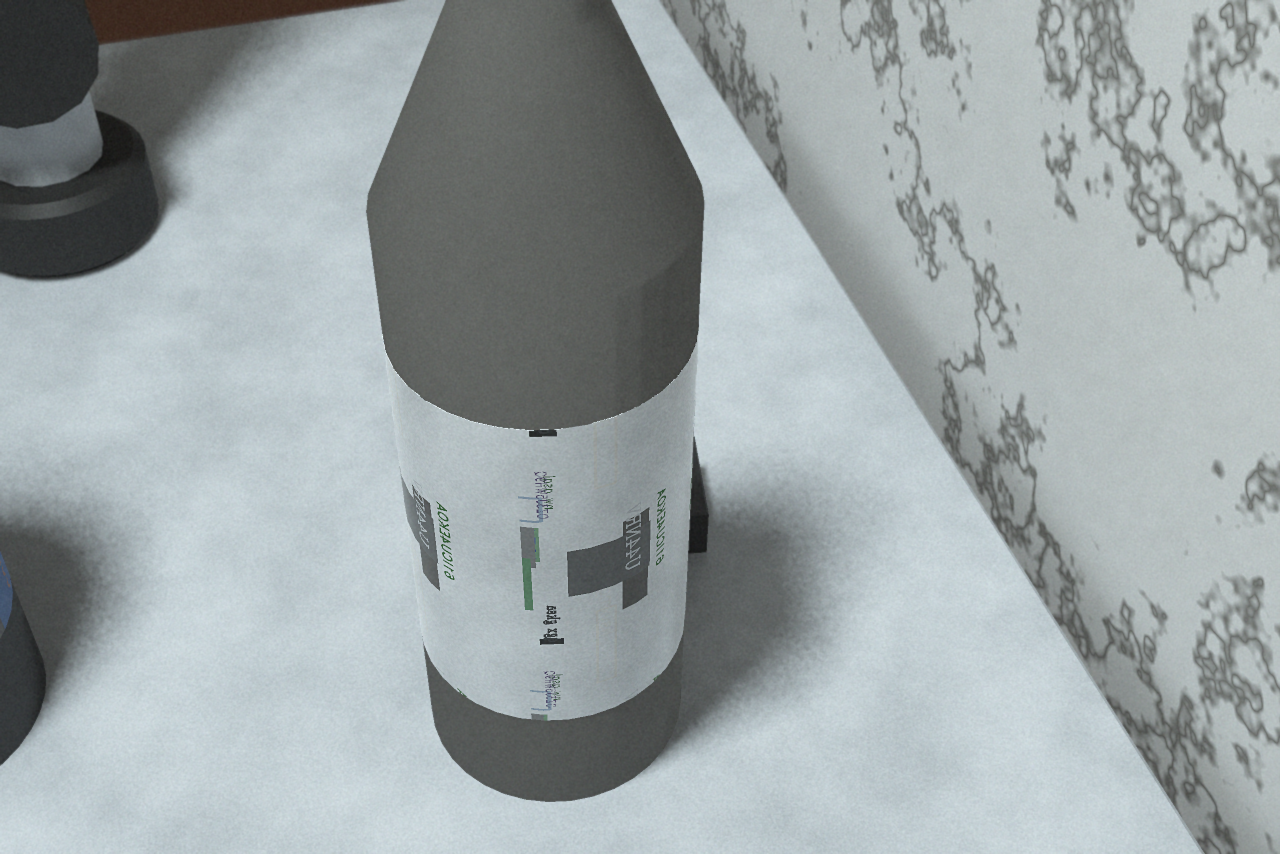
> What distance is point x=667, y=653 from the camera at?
0.447 m
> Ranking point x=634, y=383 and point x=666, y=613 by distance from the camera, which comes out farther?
Point x=666, y=613
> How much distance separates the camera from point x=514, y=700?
0.433 m
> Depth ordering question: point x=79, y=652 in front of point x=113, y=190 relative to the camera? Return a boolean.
True
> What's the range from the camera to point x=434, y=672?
0.454 m
